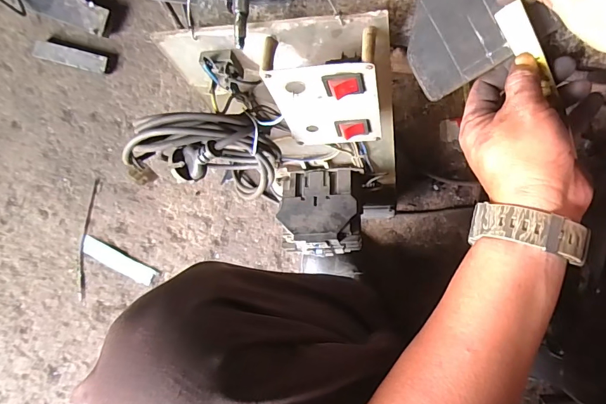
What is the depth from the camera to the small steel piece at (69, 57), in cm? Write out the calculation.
Edges: (32, 47), (107, 66)
Real size across the view ~ 12.9 cm
Size in pixels = sqrt((107 - 32)**2 + (66 - 47)**2) = 77 px
Focal length ~ 400 px
Distance from the camera = focal length * real size / size in pixels = 400 * 12.9 / 77 = 67.0 cm
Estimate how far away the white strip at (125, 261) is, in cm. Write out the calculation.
Edges: (82, 242), (157, 280)
Real size across the view ~ 15.1 cm
Size in pixels = sqrt((157 - 82)**2 + (280 - 242)**2) = 84 px
Distance from the camera = focal length * real size / size in pixels = 400 * 15.1 / 84 = 71.9 cm
